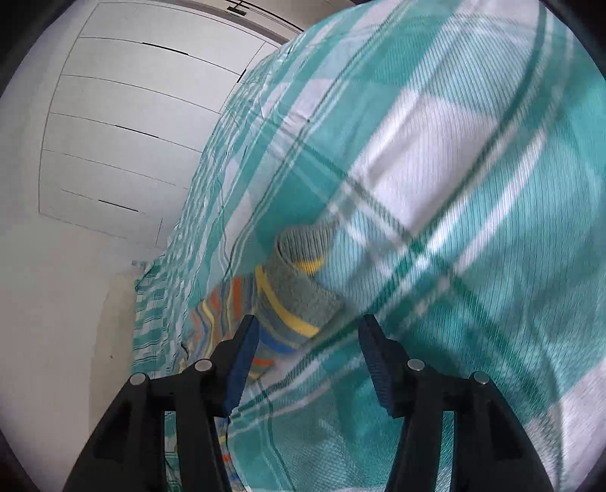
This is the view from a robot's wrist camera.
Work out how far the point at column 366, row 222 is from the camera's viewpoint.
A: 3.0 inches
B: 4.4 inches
B: 4.4 inches
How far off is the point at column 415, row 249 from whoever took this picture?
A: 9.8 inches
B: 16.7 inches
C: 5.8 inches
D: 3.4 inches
D: 3.4 inches
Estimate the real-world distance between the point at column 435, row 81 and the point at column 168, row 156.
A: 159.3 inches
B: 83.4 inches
B: 83.4 inches
